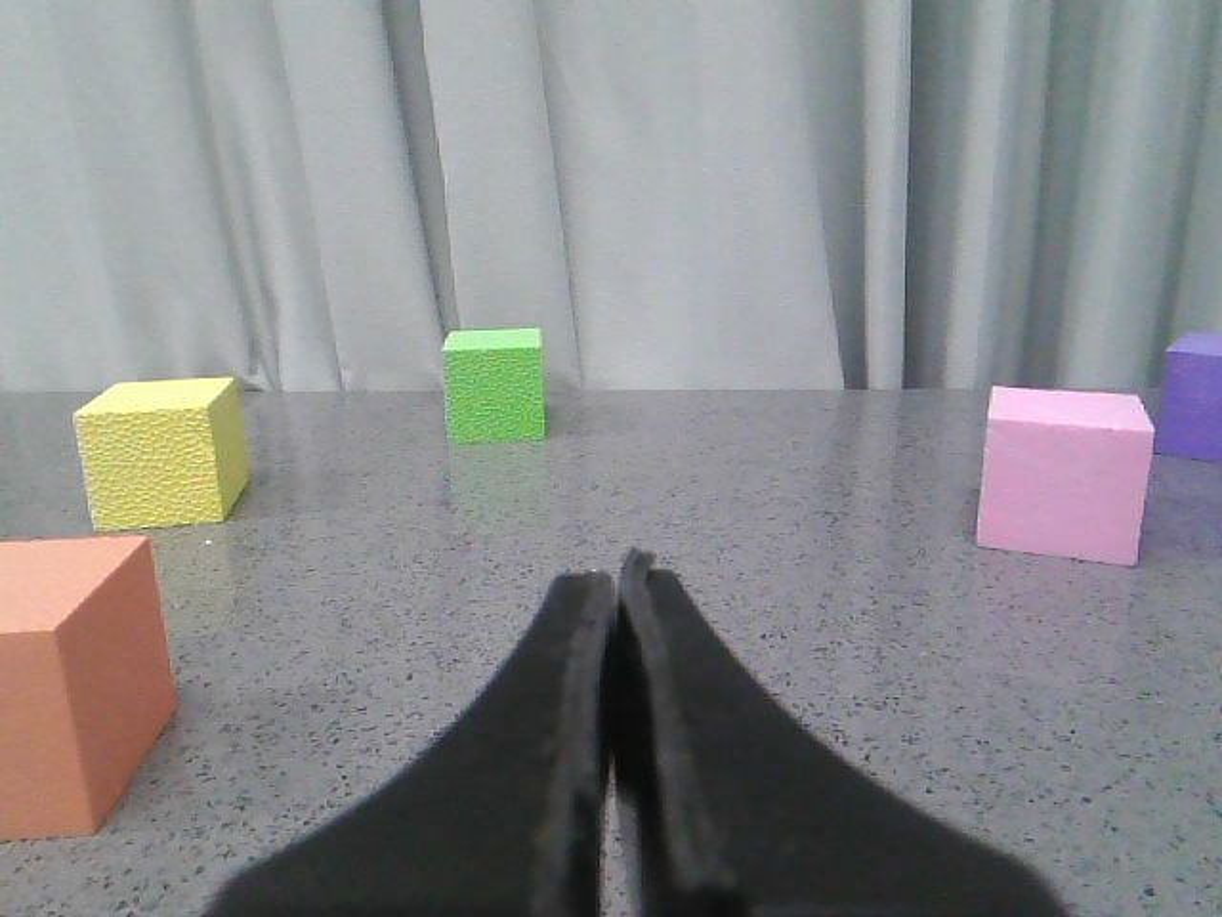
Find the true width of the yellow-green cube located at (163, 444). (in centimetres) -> 8.1
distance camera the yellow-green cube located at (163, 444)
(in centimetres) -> 45.4
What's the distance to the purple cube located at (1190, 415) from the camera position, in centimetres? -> 52.0
